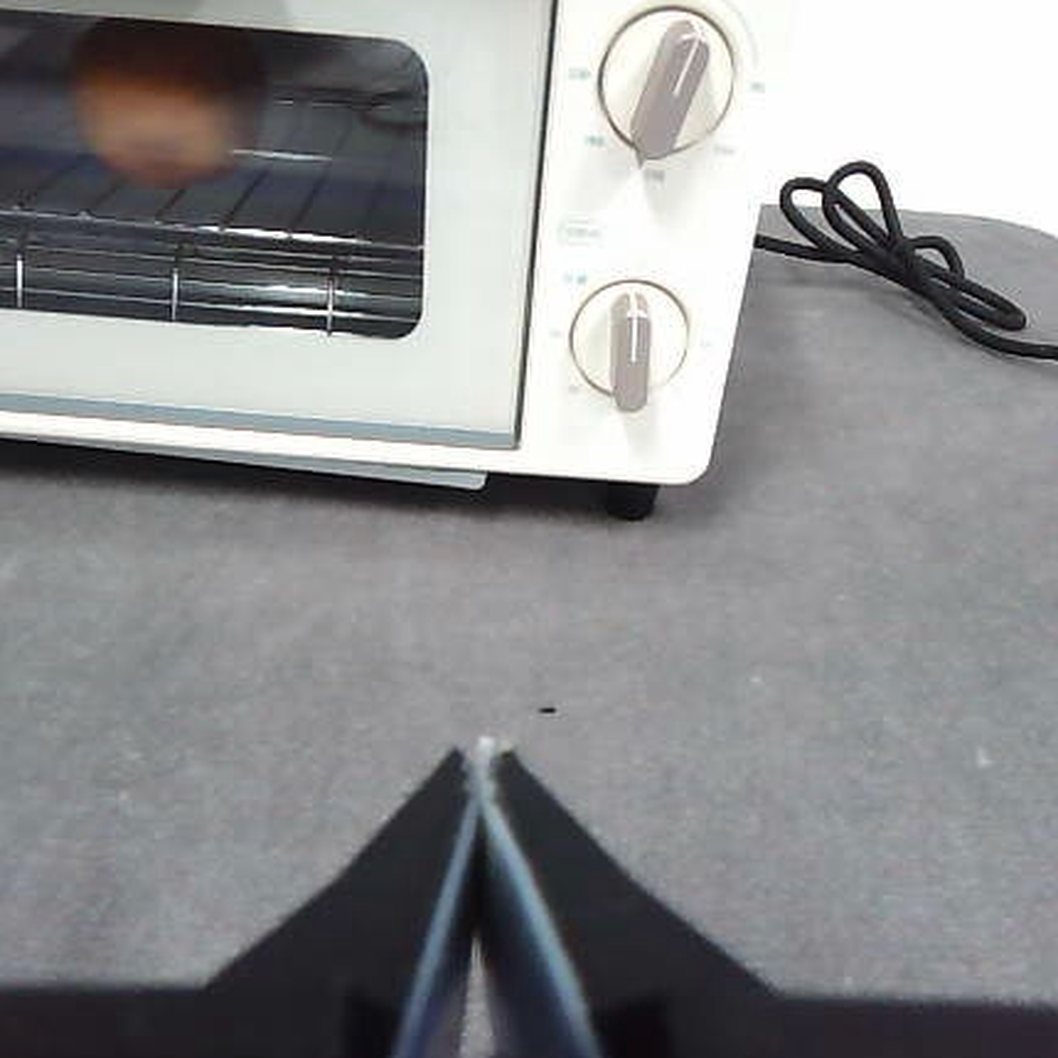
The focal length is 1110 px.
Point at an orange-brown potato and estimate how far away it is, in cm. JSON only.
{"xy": [171, 94], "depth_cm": 31.7}
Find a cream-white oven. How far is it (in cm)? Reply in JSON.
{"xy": [402, 225], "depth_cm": 33.5}
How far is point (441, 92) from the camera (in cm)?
31.3
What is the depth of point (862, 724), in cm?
32.6
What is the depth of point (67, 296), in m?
0.35
